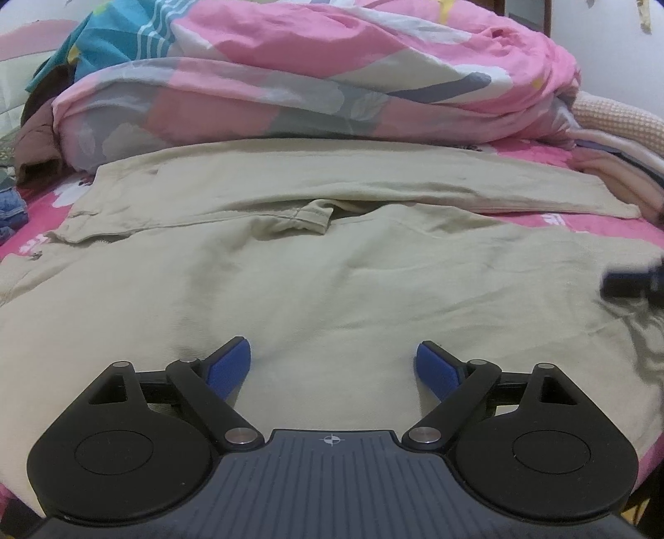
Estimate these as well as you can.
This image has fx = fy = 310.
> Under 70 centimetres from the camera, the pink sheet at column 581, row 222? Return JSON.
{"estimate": true}
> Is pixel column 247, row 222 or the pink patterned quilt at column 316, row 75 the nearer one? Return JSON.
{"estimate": "pixel column 247, row 222"}
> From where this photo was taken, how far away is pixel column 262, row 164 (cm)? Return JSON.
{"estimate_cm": 36.0}
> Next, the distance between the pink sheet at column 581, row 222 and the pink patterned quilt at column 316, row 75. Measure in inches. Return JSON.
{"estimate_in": 15.9}
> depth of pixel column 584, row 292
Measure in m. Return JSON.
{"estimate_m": 0.183}
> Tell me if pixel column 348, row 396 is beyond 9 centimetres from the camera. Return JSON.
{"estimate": true}
